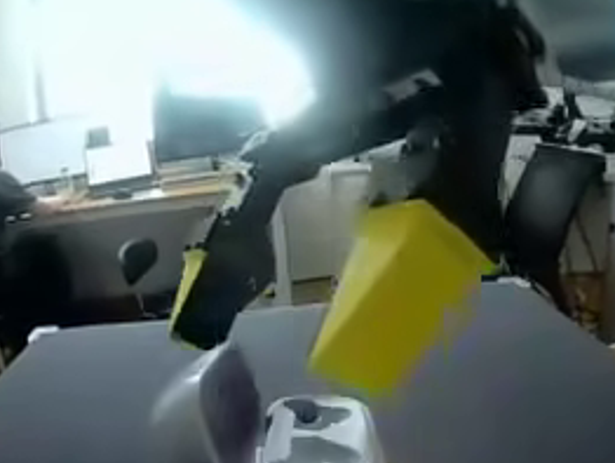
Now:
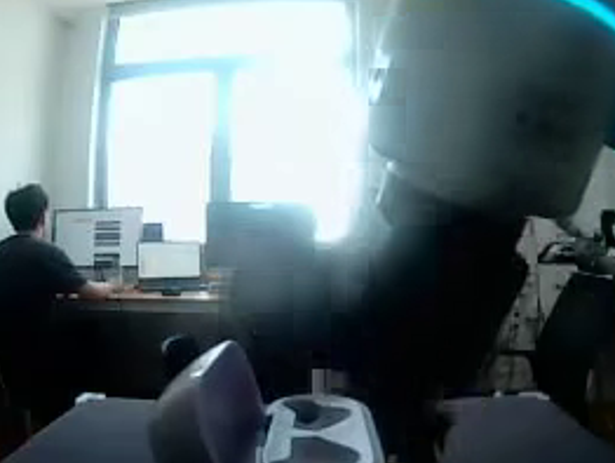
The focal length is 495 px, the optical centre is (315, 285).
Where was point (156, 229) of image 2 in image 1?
[101, 133]
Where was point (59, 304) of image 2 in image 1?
[12, 226]
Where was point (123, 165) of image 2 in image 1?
[60, 74]
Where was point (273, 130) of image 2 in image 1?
[213, 16]
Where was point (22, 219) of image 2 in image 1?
out of view
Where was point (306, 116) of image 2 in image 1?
out of view
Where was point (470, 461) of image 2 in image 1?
[456, 366]
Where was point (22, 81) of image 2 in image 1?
out of view
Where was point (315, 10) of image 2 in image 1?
out of view
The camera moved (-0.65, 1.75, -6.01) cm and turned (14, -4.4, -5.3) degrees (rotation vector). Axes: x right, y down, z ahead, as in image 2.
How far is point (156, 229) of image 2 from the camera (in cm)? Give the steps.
In image 1: (101, 133)
Lens distortion: too large to triangulate
Depth by eye ≈ 274.9 cm
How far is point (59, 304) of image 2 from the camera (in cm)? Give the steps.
In image 1: (12, 226)
Lens distortion: too large to triangulate
Depth by eye ≈ 193.0 cm
